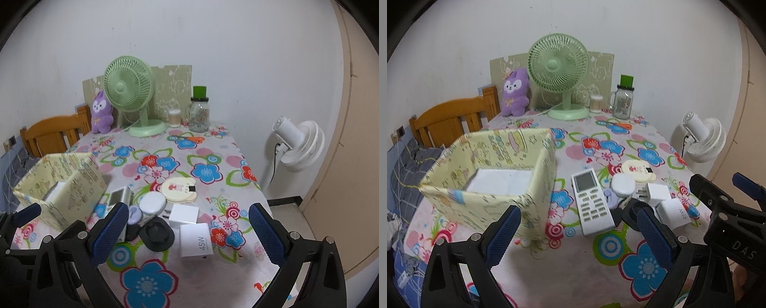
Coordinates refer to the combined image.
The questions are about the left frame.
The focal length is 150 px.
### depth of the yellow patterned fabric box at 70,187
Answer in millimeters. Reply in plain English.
The yellow patterned fabric box at 70,187 is at a depth of 184 millimeters.

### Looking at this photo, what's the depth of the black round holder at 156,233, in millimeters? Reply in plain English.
The picture puts the black round holder at 156,233 at a depth of 214 millimeters.

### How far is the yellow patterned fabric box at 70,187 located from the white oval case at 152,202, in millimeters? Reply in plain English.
The distance separating the yellow patterned fabric box at 70,187 and the white oval case at 152,202 is roughly 155 millimeters.

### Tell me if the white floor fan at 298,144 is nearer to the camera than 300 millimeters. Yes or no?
No.

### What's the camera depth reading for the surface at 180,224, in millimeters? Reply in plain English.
The picture puts the surface at 180,224 at a depth of 224 millimeters.

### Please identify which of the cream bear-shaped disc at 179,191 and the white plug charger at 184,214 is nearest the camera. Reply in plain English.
Comparing the cream bear-shaped disc at 179,191 and the white plug charger at 184,214, the smaller distance from the camera belongs to the white plug charger.

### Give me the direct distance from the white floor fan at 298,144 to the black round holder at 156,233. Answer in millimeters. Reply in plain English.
A straight line from the white floor fan at 298,144 to the black round holder at 156,233 would be 679 millimeters long.

